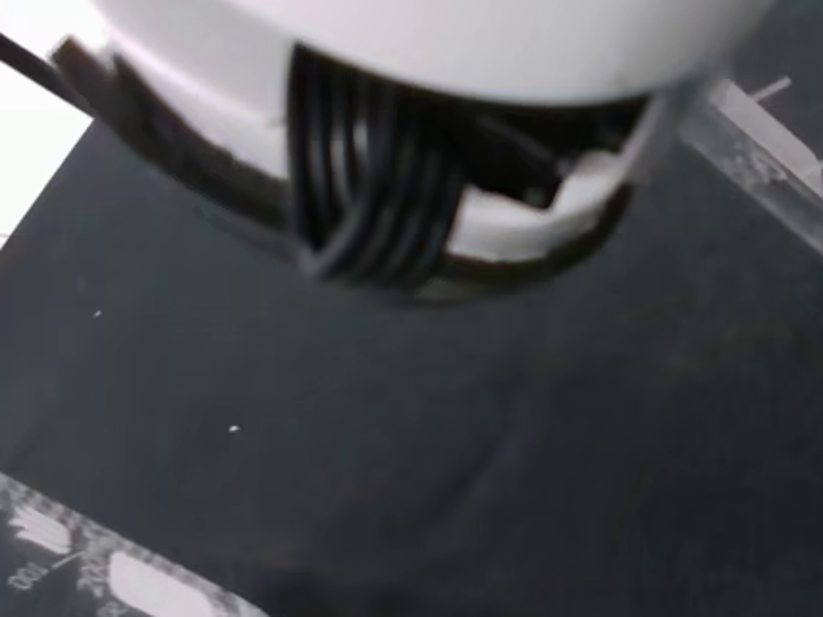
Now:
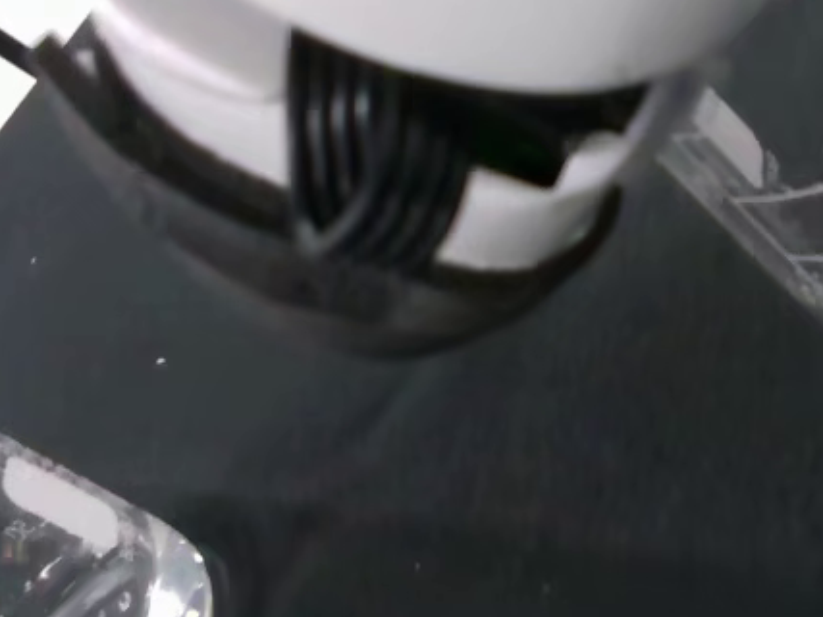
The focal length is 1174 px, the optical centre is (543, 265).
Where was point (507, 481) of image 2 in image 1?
[590, 577]
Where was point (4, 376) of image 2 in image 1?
[75, 433]
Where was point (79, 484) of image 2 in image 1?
[174, 573]
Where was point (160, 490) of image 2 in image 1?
[240, 562]
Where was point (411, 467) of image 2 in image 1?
[492, 556]
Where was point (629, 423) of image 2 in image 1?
[710, 526]
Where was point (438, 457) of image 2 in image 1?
[519, 548]
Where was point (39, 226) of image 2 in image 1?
[102, 278]
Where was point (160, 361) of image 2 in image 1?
[233, 428]
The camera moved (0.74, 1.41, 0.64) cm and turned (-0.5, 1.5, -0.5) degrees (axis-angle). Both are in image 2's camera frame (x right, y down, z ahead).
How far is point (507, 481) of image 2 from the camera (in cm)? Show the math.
In image 1: (590, 577)
Lens distortion: small
Corrected for the turn = (590, 577) rotated by (0.5, -1.5, 0.5) degrees = (556, 566)
Parallax in y = 566 − 481 = 85 px
Pixels from centre = 566 − 265 = 301 px
Depth = (focal length × move down − pixels from centre × move ahead) ÷ parallax = (1174 × 1.41 − 301 × 0.64) ÷ 85 = (1655.34 − 192.64) ÷ 85 = 1462.7 ÷ 85 = 17.2 cm
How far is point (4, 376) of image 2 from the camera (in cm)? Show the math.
In image 1: (75, 433)
Lens distortion: small
Corrected for the turn = (75, 433) rotated by (0.5, -1.5, 0.5) degrees = (38, 420)
Parallax in y = 420 − 376 = 44 px
Pixels from centre = 420 − 265 = 155 px
Depth = (focal length × move down − pixels from centre × move ahead) ÷ parallax = (1174 × 1.41 − 155 × 0.64) ÷ 44 = (1655.34 − 99.2) ÷ 44 = 1556.14 ÷ 44 = 35.4 cm
